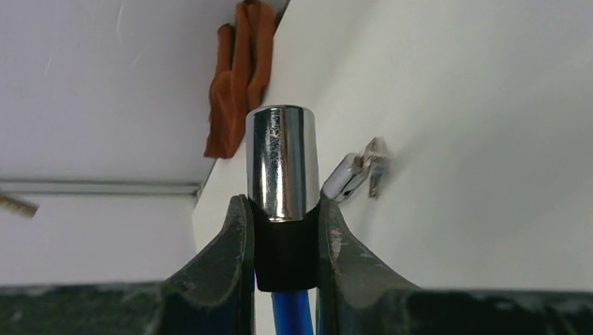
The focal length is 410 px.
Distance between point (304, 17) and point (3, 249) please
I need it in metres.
0.595 m
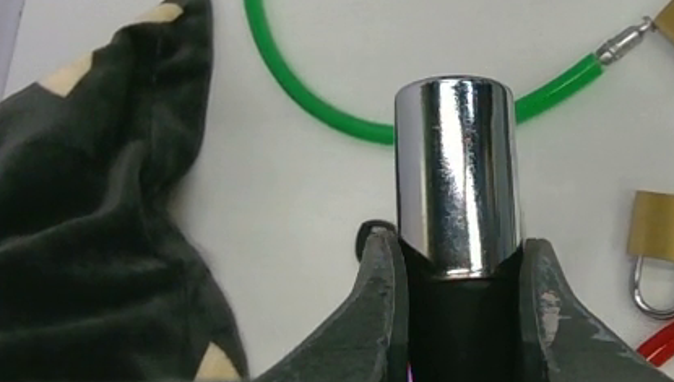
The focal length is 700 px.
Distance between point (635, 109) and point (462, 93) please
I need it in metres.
0.241 m
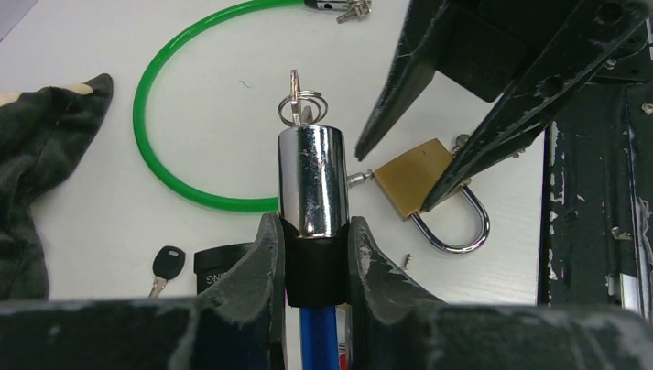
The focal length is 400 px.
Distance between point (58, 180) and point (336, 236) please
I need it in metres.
0.396 m
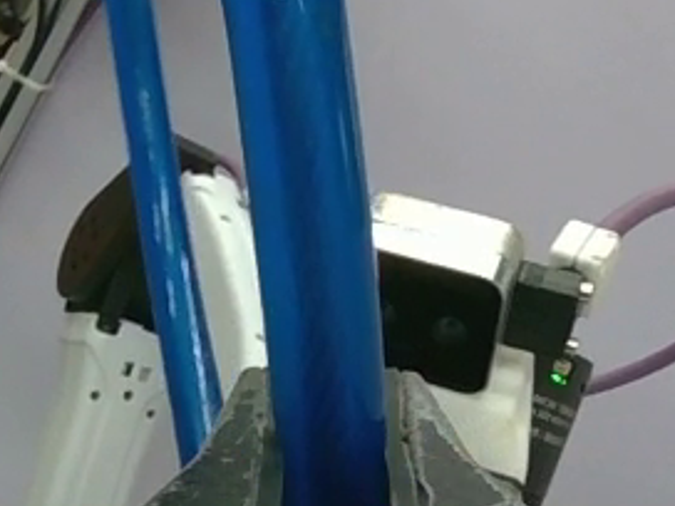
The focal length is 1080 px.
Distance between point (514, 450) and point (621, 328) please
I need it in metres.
0.519 m
